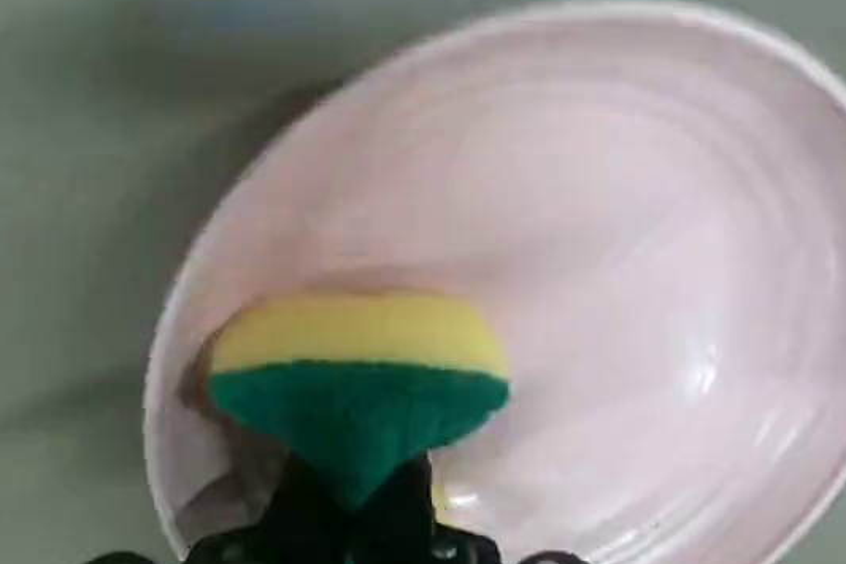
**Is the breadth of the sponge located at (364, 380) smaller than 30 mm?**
No

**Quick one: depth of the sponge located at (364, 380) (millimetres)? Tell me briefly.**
Looking through the camera, the sponge located at (364, 380) is about 138 mm away.

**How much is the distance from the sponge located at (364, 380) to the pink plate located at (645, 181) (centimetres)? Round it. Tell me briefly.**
Straight-line distance, the sponge located at (364, 380) to the pink plate located at (645, 181): 9 cm.

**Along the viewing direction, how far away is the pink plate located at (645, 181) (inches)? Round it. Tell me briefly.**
The pink plate located at (645, 181) lies at roughly 6 in from the camera.

